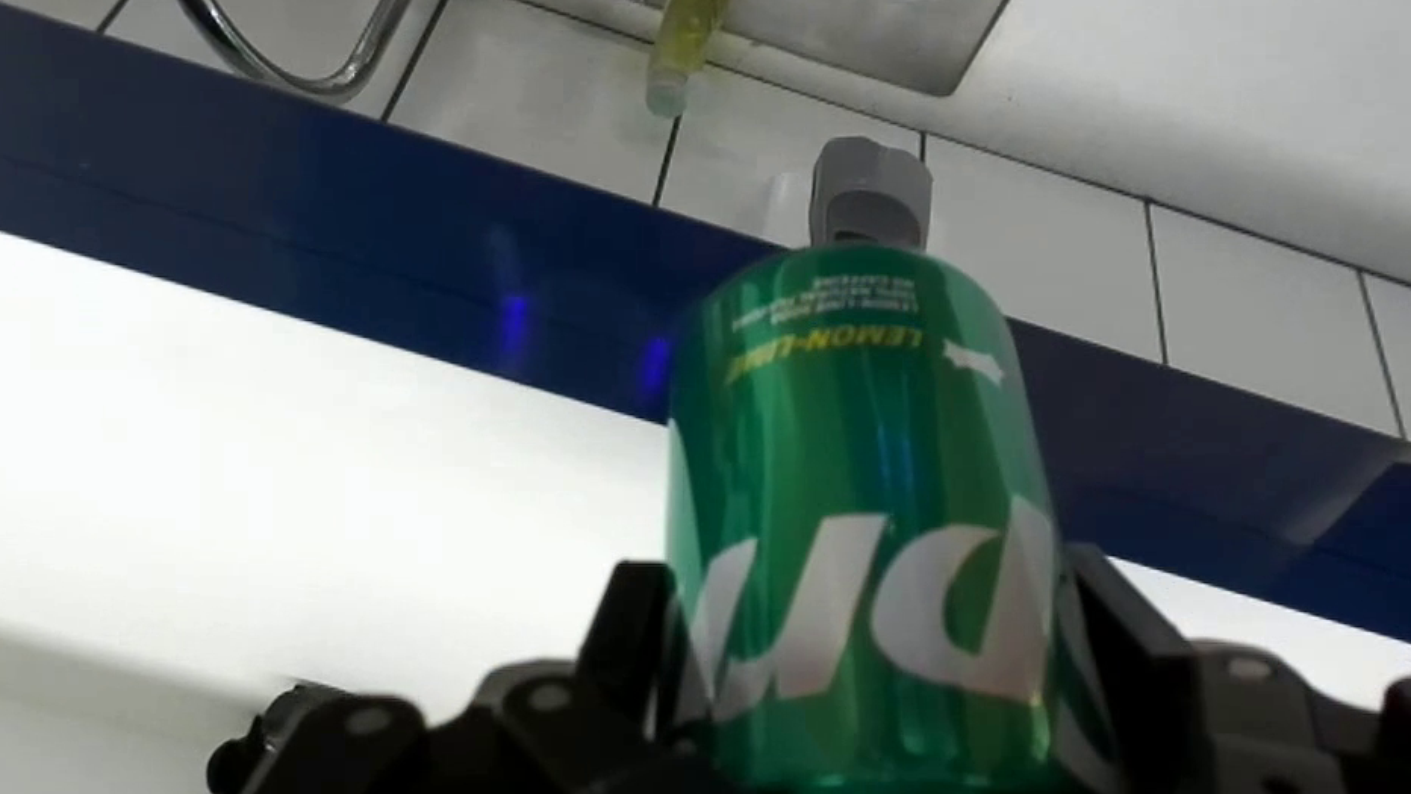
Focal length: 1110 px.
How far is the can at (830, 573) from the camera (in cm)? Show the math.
Real span ≈ 5.1 cm
Edges: (675, 613), (1052, 517)
Apparent span = √((1052 - 675)² + (613 - 517)²) = 389 px
Depth = focal length × real span / apparent span = 1110 × 5.1 / 389 = 14.6 cm
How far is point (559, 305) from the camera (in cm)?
27.6
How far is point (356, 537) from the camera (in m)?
0.332
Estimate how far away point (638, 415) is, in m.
0.263
